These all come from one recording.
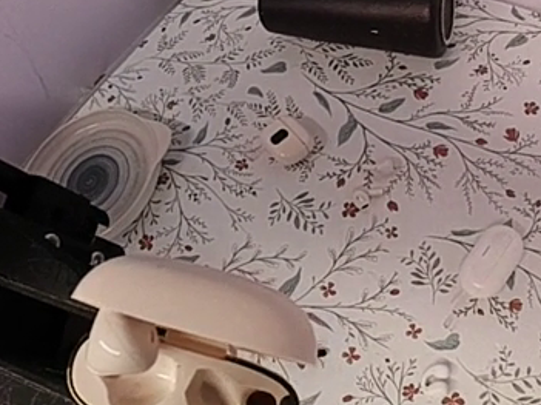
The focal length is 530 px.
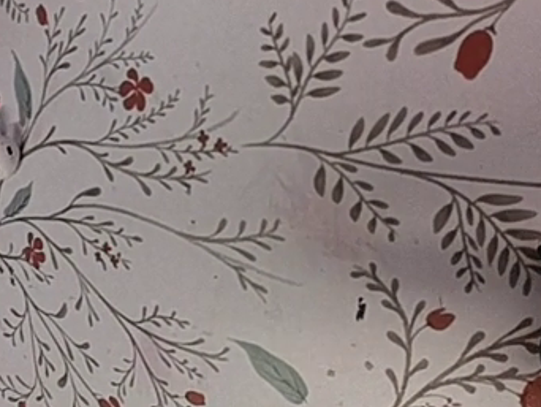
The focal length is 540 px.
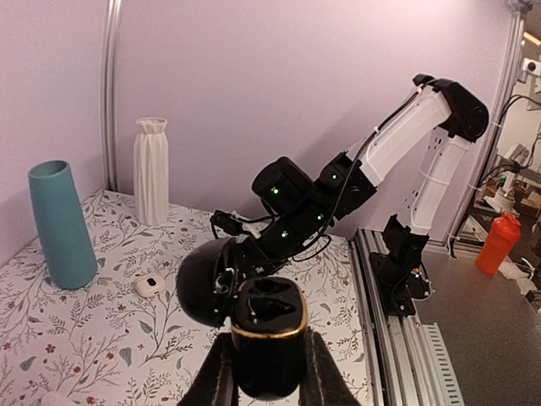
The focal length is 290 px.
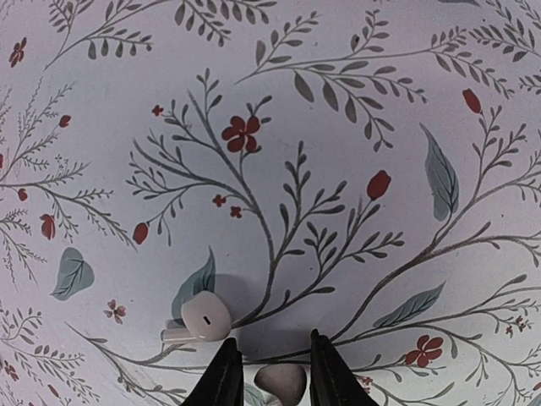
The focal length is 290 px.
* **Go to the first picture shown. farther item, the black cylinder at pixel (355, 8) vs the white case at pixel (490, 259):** The black cylinder.
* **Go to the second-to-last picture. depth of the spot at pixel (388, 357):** 16 inches.
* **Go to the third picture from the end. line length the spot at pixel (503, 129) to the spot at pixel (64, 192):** 6 inches.
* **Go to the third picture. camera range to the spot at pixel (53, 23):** 16 inches.
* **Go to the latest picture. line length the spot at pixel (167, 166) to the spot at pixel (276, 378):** 3 inches.
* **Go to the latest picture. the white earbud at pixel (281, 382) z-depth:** 4 inches.
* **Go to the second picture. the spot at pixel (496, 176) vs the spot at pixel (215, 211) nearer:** The spot at pixel (496, 176).
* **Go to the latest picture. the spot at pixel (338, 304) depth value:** 4 inches.
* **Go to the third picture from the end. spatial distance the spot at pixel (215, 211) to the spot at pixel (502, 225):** 3 inches.
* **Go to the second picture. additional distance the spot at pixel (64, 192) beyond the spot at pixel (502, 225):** 3 inches.
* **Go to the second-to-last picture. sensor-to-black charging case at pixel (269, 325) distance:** 3 inches.
